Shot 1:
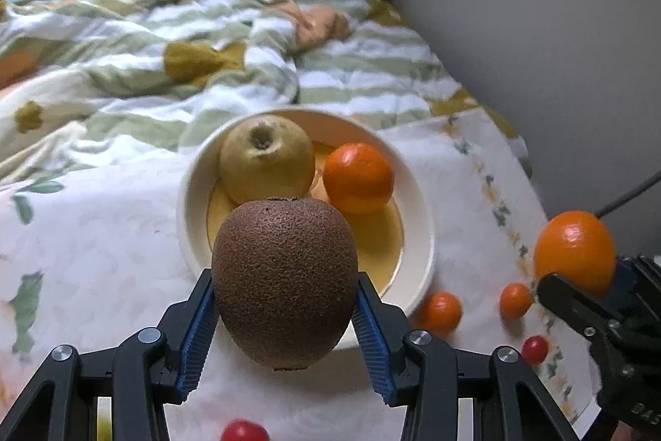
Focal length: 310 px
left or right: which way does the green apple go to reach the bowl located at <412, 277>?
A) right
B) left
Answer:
A)
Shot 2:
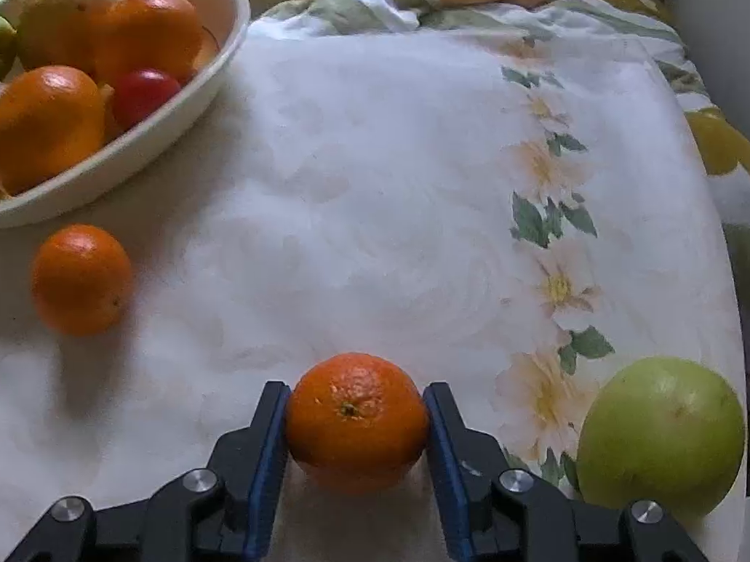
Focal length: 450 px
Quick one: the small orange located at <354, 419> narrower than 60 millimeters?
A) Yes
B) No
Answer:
A)
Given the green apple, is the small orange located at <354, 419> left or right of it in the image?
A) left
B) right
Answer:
A)
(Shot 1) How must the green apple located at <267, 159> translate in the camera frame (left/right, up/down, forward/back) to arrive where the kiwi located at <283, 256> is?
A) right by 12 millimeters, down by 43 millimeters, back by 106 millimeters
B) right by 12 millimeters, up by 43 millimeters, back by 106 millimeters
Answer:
A)
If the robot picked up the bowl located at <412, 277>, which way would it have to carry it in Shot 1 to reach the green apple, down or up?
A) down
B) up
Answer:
B)
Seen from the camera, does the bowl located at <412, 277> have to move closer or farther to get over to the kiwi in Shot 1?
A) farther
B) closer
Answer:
B)
